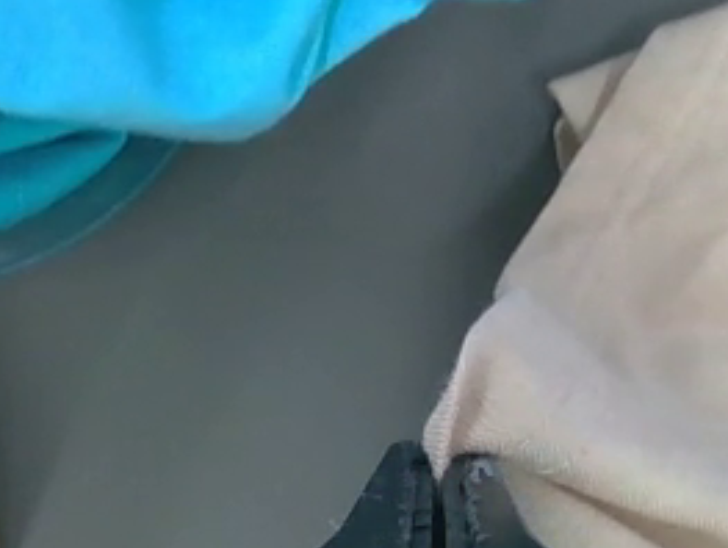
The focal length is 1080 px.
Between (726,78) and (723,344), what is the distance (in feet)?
0.244

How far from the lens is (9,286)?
33.4 centimetres

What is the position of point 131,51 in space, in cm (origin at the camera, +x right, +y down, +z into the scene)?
(-4.4, -4.2, 21.0)

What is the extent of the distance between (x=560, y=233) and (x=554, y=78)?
5.3 cm

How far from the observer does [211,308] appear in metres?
0.324

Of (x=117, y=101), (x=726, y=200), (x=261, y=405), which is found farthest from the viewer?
(x=261, y=405)

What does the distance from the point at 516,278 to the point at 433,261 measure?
0.097 ft

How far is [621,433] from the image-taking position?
0.235m

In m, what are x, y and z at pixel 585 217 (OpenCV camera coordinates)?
(0.062, -0.016, 0.298)

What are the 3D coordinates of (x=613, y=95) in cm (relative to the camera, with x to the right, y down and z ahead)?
(7.2, -5.1, 31.0)

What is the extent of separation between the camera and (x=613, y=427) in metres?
0.233

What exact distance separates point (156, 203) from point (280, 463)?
0.286 ft

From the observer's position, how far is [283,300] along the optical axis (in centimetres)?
32.2

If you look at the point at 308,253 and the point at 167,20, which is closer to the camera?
the point at 167,20

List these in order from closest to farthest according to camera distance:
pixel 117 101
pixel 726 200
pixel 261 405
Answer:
pixel 117 101 < pixel 726 200 < pixel 261 405

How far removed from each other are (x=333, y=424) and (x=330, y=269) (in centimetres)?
4.6

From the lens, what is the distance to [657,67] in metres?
0.304

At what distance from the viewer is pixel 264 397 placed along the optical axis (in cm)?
31.8

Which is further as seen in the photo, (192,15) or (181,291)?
(181,291)

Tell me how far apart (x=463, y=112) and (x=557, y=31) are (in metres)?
0.037

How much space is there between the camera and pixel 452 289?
1.037 feet

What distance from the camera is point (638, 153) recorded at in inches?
11.77
